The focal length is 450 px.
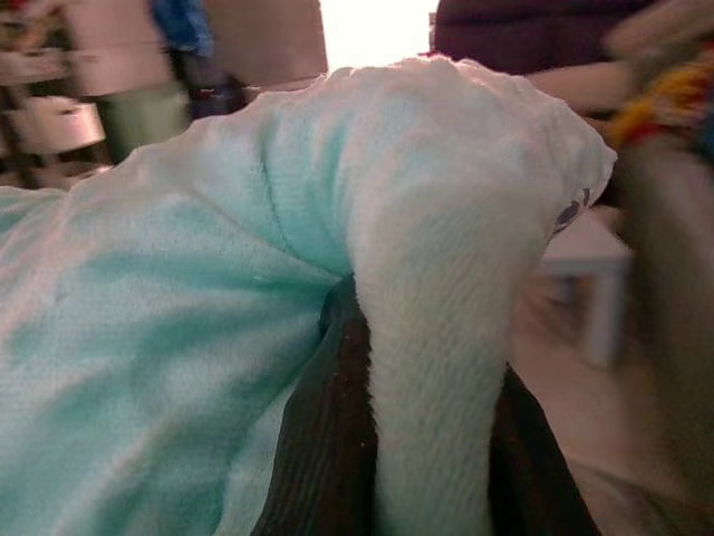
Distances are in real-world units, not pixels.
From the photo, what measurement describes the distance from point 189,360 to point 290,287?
0.085 ft

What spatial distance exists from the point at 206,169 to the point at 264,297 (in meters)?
0.036

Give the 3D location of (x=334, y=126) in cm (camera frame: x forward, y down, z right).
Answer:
(9.9, -3.0, -0.5)

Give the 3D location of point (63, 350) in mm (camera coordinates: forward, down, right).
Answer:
(82, 15, -54)

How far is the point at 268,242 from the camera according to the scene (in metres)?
0.100

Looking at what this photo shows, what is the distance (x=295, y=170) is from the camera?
101mm

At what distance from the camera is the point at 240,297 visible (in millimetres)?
95

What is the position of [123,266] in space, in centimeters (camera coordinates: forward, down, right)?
(9.1, 0.0, -4.7)

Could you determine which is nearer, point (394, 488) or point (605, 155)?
point (394, 488)

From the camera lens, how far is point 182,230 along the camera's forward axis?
0.096 m

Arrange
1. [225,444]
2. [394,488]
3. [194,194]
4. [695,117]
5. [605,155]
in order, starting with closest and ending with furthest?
1. [394,488]
2. [225,444]
3. [194,194]
4. [605,155]
5. [695,117]

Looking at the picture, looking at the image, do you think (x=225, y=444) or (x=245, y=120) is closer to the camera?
(x=225, y=444)

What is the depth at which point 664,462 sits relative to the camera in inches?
32.16

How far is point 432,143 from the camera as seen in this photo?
7.8 centimetres

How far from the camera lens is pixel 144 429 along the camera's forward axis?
7.6cm

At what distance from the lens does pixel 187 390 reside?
0.081m

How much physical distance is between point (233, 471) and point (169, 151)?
3.25 inches

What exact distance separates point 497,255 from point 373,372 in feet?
0.076

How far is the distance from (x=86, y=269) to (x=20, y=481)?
38 mm

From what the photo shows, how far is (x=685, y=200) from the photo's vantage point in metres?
0.806

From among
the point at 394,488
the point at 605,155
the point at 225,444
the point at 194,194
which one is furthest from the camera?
the point at 605,155

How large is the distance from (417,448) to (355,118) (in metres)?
0.067
